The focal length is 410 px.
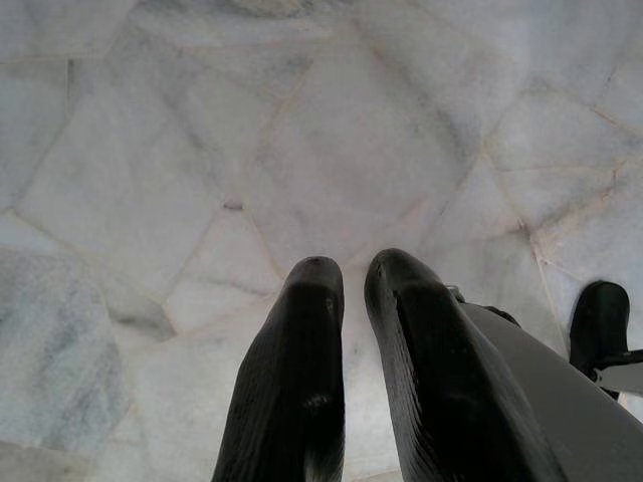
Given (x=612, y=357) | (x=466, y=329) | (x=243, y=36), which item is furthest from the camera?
(x=243, y=36)

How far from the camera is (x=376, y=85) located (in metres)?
0.655

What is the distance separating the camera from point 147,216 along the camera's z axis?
0.684m

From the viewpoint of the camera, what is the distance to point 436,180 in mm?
644

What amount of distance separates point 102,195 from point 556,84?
2.510 ft

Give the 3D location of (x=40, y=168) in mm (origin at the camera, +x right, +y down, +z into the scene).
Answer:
(-505, -137, 706)

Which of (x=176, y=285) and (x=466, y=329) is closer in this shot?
(x=466, y=329)

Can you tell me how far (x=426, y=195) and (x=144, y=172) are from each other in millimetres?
472

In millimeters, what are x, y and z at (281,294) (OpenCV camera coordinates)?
(-9, 10, 82)

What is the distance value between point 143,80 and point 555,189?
0.701 m

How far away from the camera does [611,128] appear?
2.057ft

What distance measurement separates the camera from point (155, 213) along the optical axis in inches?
26.88

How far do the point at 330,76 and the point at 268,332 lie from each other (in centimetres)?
65.6

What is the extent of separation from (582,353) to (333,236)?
413mm

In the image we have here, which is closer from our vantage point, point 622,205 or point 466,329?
point 466,329

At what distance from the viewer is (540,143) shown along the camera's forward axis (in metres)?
0.634

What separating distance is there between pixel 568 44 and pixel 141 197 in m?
0.735

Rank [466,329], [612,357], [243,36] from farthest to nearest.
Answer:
[243,36], [612,357], [466,329]

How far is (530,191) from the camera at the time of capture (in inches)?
24.93

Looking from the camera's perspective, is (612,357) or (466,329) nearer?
(466,329)

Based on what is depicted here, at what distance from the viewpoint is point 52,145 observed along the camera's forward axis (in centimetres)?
70.7

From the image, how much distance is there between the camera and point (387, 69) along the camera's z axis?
2.145 feet

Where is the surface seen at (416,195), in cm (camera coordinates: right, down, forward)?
(14.0, -7.9, 64.6)
